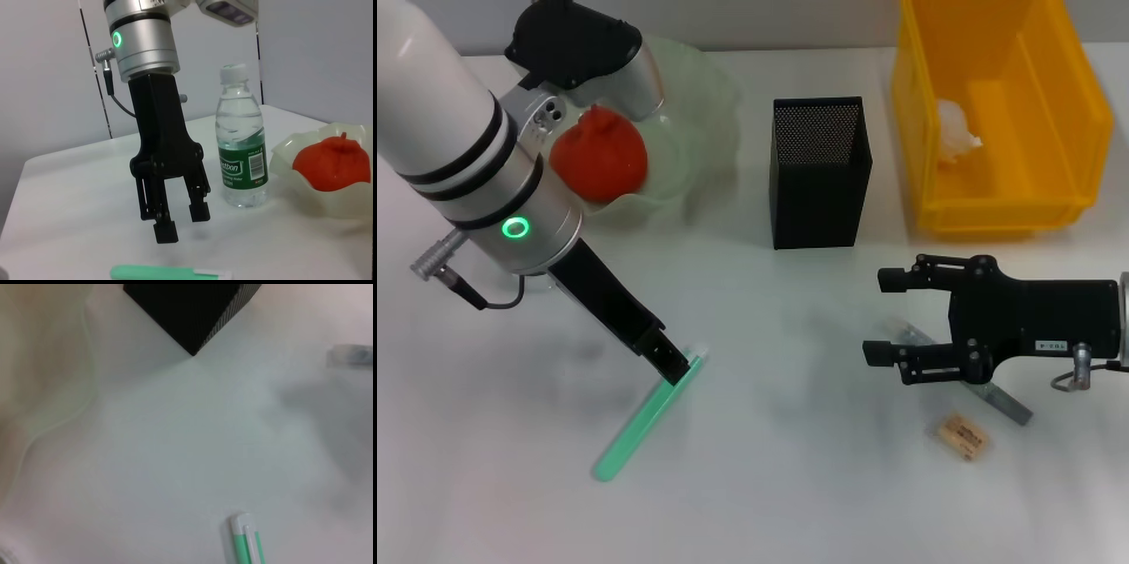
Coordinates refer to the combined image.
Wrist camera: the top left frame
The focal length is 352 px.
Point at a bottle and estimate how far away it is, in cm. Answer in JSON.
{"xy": [242, 138], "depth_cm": 41.4}
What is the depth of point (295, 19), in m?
0.738
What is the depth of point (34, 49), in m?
0.736
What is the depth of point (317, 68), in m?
0.717
